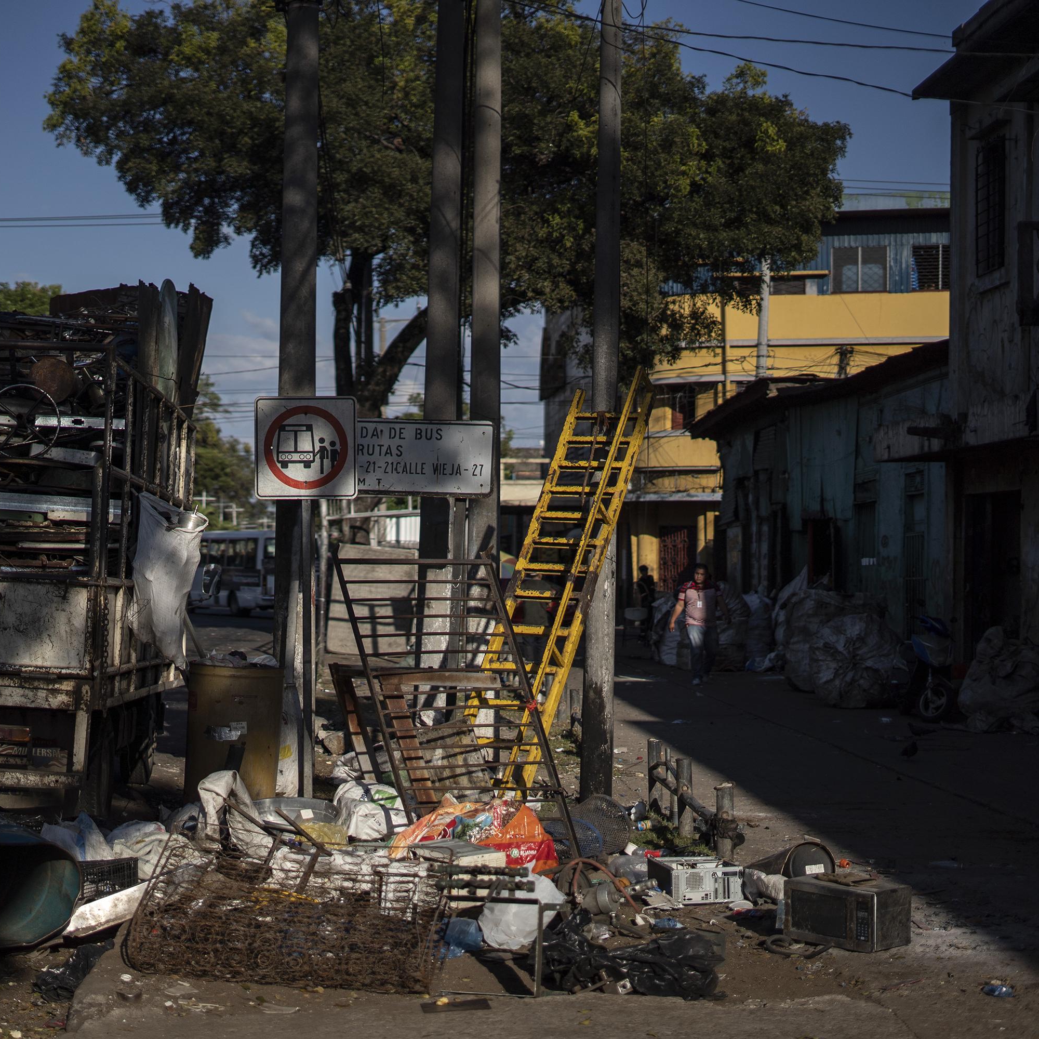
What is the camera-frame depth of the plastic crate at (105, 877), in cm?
651.2
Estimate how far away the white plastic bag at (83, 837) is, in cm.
694.5
